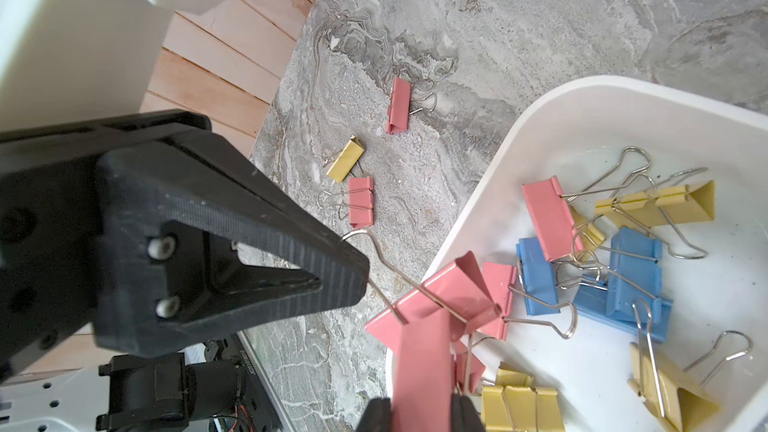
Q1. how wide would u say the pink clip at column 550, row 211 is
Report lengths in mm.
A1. roughly 26 mm

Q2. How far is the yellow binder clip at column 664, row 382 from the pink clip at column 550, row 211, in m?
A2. roughly 0.107 m

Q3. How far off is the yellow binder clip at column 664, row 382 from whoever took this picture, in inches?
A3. roughly 6.6 in

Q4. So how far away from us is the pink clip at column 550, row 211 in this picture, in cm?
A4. roughly 22.1 cm

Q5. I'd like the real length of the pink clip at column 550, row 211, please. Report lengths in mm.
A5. roughly 50 mm

